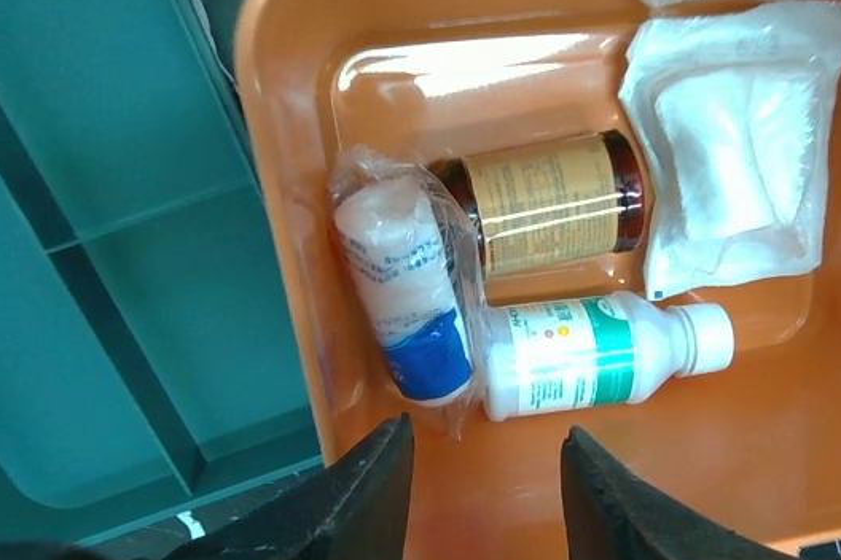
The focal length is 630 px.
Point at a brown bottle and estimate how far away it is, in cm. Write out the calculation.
Position in the image: (542, 204)
Edge pixels: (532, 144), (557, 266)
Span in the image = √((557 − 532)² + (266 − 144)²) = 125 px
True span ≈ 4.2 cm
Distance from the camera = focal length × true span / span in the image = 630 × 4.2 / 125 = 21.2 cm
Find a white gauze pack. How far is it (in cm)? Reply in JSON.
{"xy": [735, 140], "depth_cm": 22.4}
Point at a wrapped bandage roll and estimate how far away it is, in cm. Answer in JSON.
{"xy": [403, 283], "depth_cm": 18.4}
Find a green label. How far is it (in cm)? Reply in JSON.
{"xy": [591, 355], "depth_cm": 22.9}
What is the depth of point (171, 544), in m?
0.281
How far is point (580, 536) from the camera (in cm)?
11.2
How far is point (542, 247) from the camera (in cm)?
21.5
